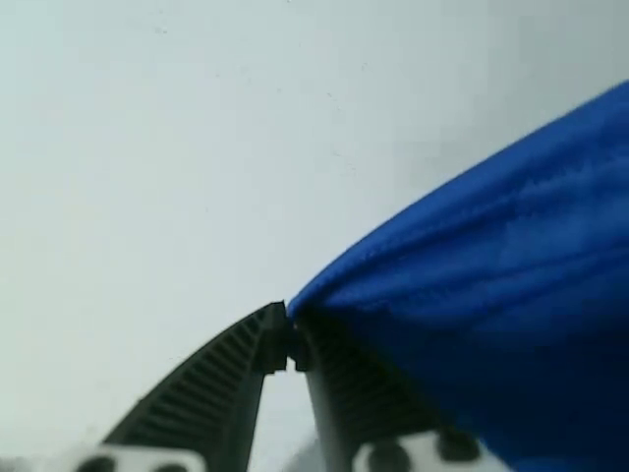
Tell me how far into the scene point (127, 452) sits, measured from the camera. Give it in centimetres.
Approximately 7.7 centimetres.
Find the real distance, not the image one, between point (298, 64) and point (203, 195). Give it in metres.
Approximately 0.118 metres.
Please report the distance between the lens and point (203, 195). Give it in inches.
Approximately 12.8 inches.
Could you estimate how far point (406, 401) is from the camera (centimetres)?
Approximately 9.1 centimetres.
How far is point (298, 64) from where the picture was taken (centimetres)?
Approximately 32.7 centimetres.
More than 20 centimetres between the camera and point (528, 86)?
Yes.
